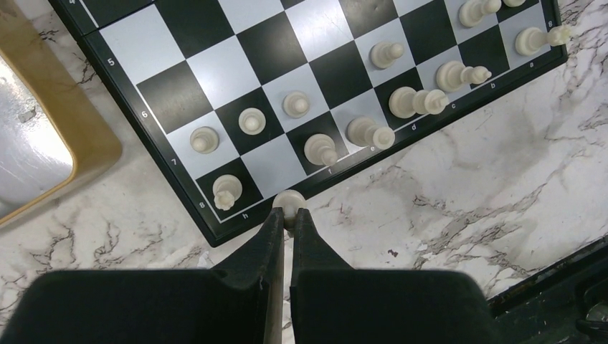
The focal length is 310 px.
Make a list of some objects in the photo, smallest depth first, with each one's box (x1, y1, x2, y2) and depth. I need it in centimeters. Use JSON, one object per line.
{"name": "tan plastic tray", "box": [0, 0, 122, 225], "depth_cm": 15.8}
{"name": "black and white chessboard", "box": [50, 0, 566, 246], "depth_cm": 18.6}

